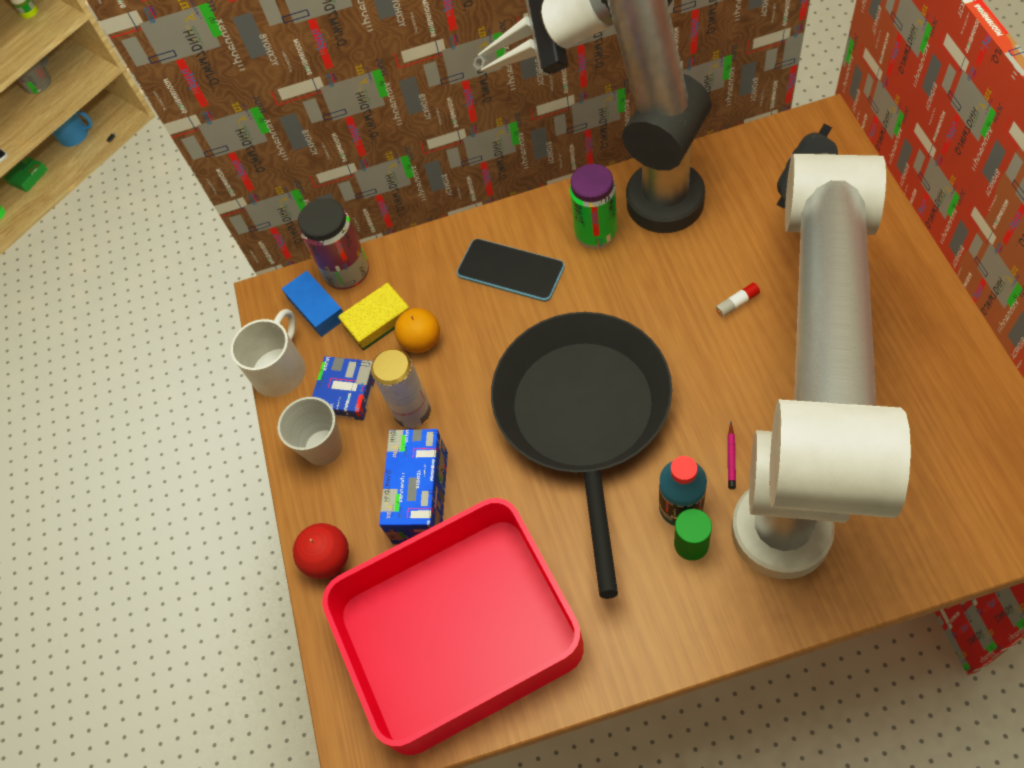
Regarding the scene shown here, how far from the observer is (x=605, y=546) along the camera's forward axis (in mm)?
1166

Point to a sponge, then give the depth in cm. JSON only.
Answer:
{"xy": [373, 316], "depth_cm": 140.8}

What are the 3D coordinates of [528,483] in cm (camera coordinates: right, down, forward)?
(2.2, 13.1, 128.6)

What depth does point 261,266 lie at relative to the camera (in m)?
1.746

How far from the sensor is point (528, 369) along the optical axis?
4.472 feet

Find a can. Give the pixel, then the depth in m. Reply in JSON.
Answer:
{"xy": [401, 388], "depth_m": 1.246}

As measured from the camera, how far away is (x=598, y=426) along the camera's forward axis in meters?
1.308

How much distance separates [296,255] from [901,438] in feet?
4.022

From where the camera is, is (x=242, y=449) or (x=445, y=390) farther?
(x=242, y=449)

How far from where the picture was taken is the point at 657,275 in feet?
4.643

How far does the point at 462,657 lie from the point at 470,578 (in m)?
0.098

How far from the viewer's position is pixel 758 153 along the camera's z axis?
149.7cm

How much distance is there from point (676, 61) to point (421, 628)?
774mm

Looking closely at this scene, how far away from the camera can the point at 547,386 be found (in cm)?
134.7

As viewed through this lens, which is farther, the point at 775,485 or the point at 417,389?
the point at 417,389

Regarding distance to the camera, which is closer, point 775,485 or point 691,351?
point 775,485

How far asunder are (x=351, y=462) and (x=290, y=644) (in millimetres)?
765

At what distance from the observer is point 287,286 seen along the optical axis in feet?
4.765

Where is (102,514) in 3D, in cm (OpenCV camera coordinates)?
(-89.2, 28.4, 213.0)
